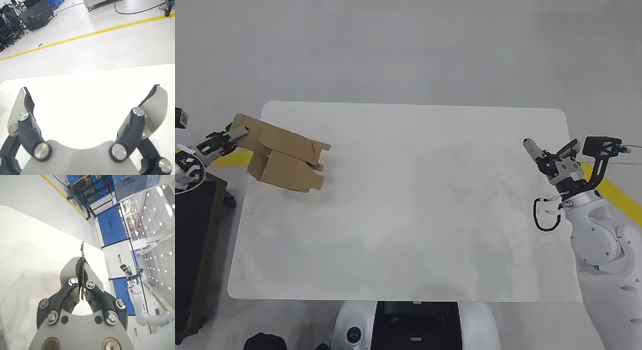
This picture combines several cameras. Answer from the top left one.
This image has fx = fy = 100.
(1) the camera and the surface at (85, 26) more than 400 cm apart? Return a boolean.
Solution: False
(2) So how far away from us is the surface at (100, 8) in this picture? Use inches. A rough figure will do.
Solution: Around 92 in.
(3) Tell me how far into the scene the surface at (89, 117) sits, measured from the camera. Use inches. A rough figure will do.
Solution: Depth: 13 in.
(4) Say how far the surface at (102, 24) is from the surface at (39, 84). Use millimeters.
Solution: About 1821 mm, straight-line.
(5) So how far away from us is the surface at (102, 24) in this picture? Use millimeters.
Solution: The camera is 1832 mm from the surface at (102, 24).
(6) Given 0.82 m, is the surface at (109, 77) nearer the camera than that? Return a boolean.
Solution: True
